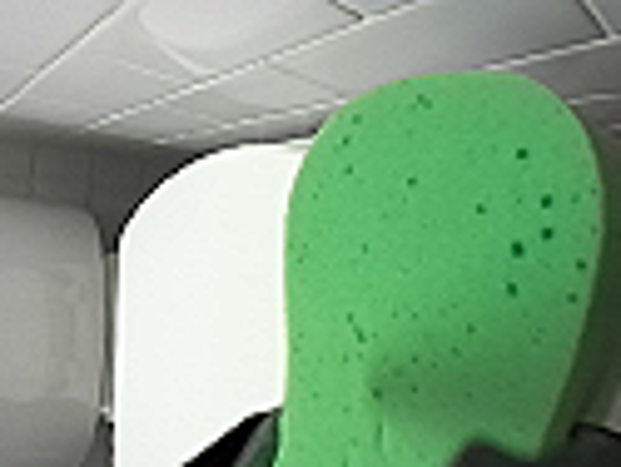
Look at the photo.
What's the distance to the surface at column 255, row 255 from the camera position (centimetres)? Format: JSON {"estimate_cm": 29.3}
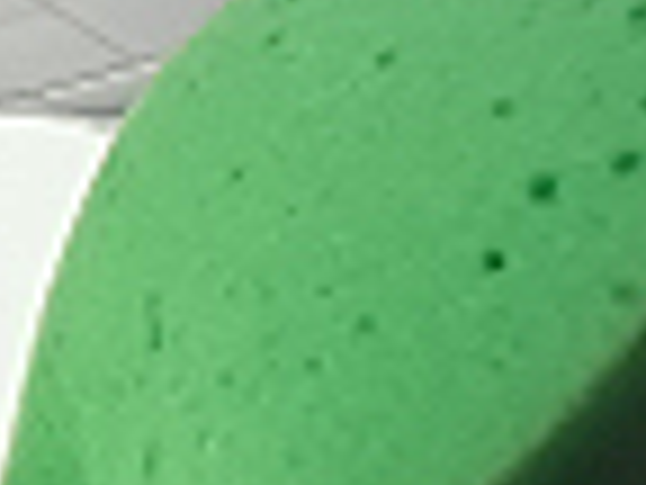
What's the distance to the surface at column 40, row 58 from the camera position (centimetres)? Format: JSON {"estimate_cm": 34.4}
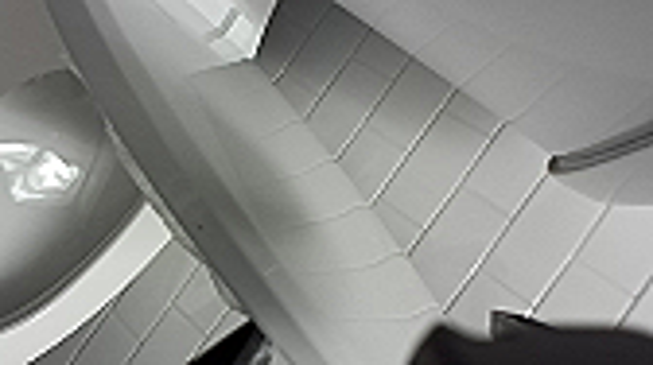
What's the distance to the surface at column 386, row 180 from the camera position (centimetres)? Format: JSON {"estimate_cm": 50.5}
